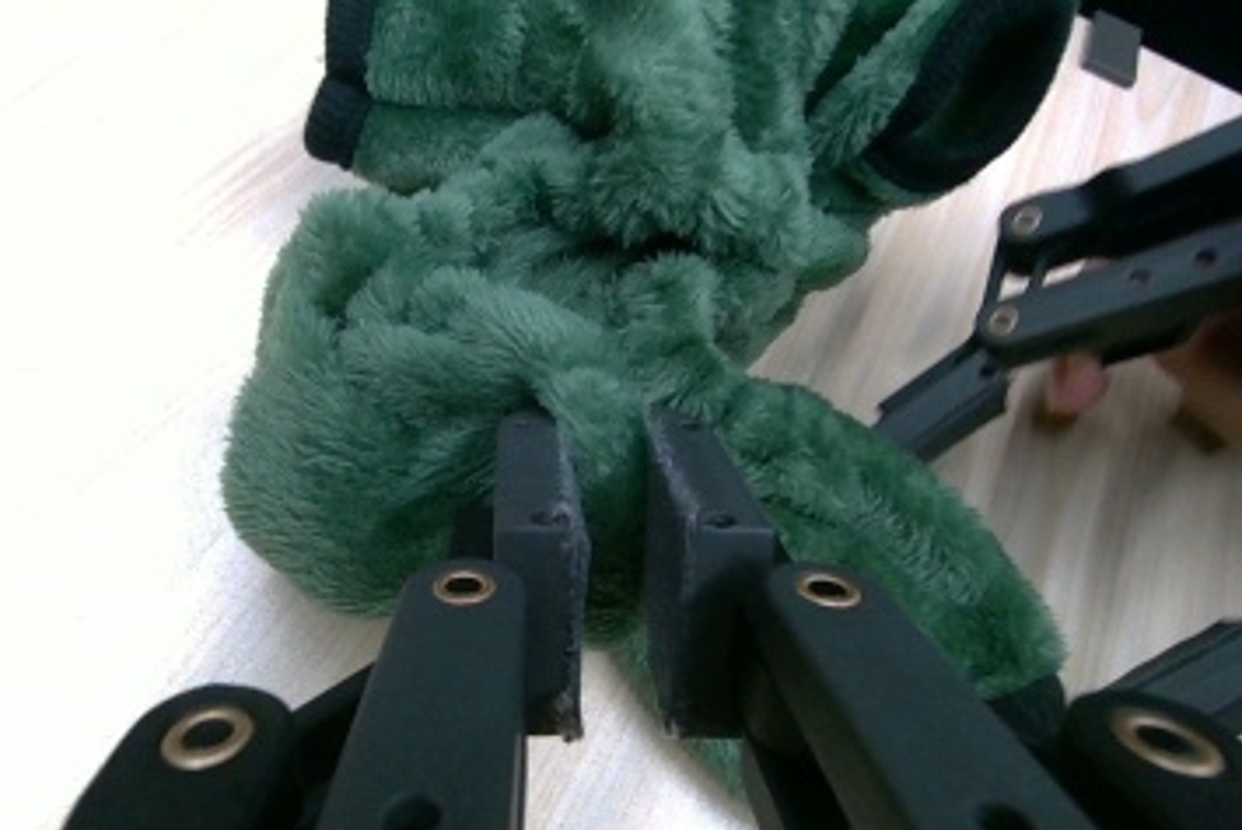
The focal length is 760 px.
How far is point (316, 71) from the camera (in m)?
0.224
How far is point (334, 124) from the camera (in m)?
0.161
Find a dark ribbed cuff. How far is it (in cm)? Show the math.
Location: (344, 103)
Edges: (324, 161), (348, 84)
Span in the image = sqrt((348 - 324)^2 + (161 - 84)^2) = 81 px
Physical span ≈ 1.7 cm
Distance from the camera = focal length * physical span / span in the image = 760 * 1.7 / 81 = 16.0 cm
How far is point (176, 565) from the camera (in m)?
0.149
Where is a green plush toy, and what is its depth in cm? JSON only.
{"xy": [641, 159], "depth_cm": 12.9}
